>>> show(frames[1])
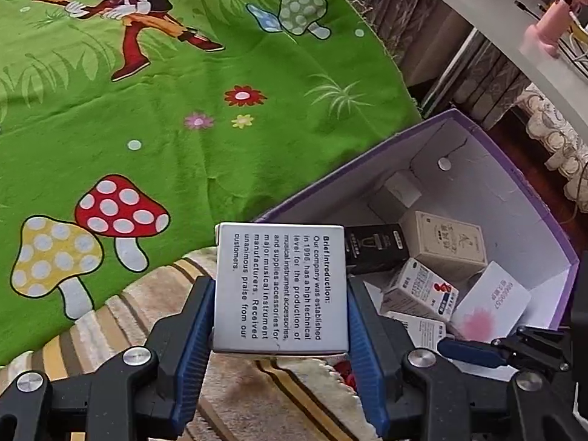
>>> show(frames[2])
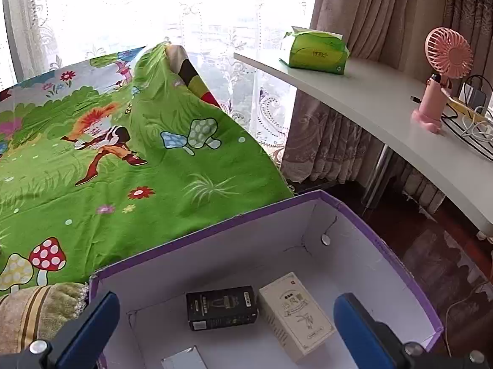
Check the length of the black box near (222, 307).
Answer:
around 0.08 meters
